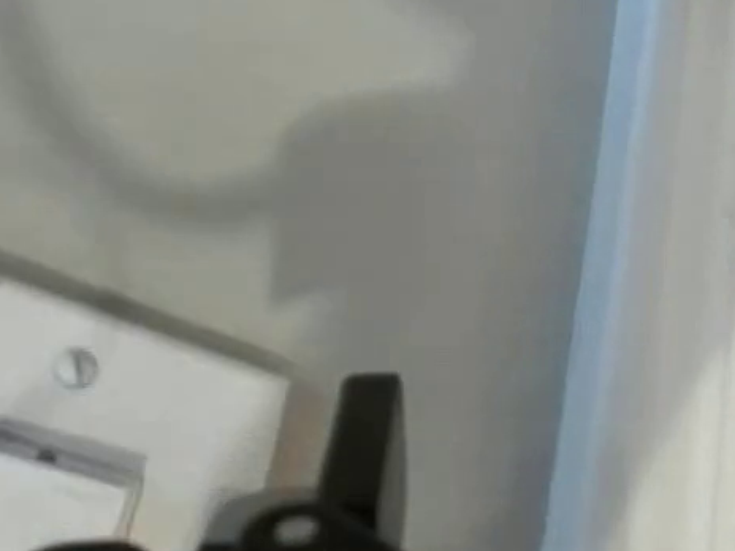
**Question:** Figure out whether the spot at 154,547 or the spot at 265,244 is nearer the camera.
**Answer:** spot at 154,547

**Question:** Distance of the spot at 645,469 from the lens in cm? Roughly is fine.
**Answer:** 26

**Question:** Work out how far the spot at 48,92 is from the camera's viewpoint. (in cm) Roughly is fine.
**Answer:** 23

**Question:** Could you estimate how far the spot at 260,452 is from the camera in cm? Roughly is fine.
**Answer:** 22

